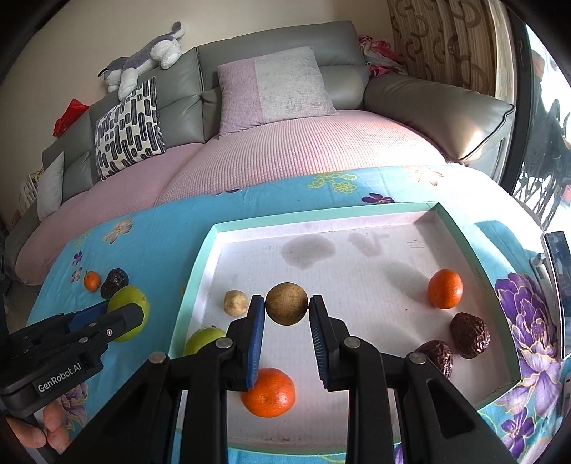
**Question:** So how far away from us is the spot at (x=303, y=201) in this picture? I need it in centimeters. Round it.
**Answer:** 31 centimeters.

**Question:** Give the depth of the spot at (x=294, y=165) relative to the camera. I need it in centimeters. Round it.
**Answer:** 41 centimeters.

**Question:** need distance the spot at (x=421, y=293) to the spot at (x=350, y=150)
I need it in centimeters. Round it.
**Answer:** 34 centimeters.

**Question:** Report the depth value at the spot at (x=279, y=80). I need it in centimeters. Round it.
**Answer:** 59 centimeters.

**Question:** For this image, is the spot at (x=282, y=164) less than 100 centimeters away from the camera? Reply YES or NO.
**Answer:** YES.

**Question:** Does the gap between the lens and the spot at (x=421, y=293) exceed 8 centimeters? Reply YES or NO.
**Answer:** YES.

